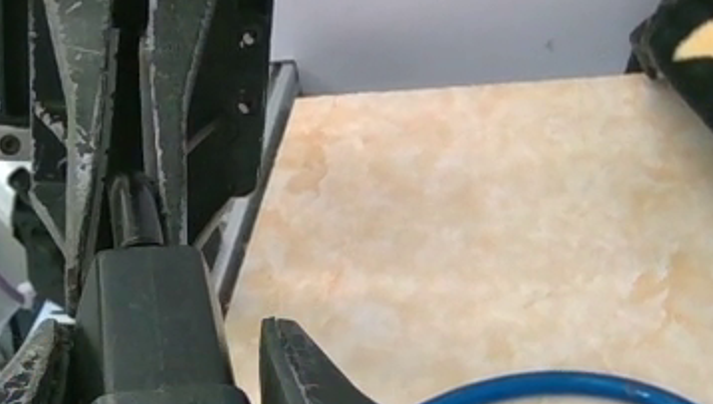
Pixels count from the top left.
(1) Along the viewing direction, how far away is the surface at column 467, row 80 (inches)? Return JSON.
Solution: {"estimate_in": 29.7}
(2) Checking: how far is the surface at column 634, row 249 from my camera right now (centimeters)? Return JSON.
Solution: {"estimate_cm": 54.6}
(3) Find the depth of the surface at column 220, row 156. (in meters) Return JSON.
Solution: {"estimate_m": 0.219}
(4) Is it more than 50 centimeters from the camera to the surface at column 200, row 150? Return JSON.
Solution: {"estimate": false}
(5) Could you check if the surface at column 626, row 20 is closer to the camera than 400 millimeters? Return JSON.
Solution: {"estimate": false}
